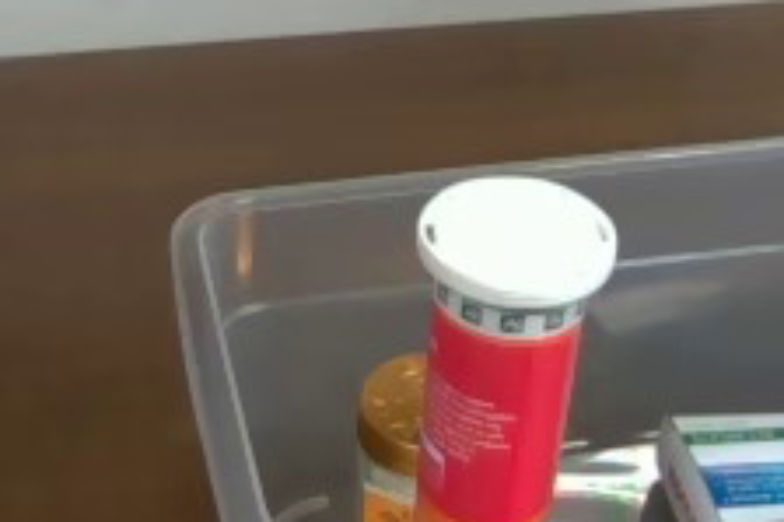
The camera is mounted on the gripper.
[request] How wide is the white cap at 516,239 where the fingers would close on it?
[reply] Approximately 3.4 cm.
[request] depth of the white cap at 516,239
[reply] 20.2 cm from the camera.
